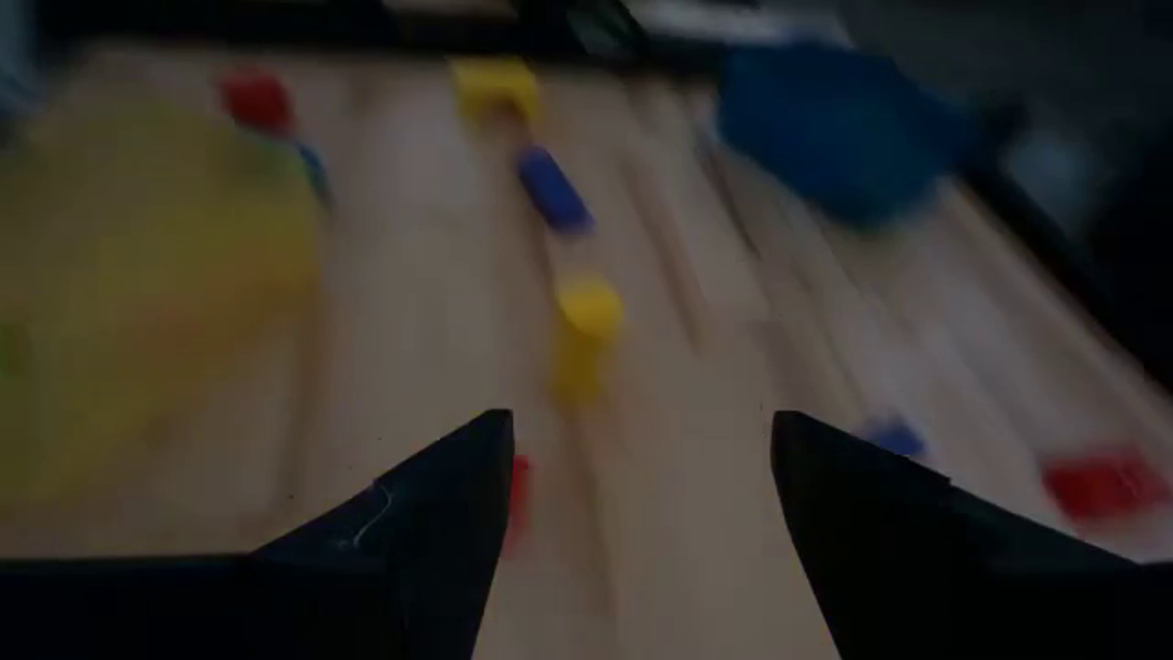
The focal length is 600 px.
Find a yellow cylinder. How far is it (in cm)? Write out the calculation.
Location: (589, 299)
Opposite edges: (555, 339), (614, 342)
Span in the image = sqrt((614 - 555)**2 + (342 - 339)**2) = 59 px
Real span ~ 2.7 cm
Depth = focal length * real span / span in the image = 600 * 2.7 / 59 = 27.5 cm
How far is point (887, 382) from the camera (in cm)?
34.8
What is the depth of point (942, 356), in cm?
37.1
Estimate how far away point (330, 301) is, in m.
0.323
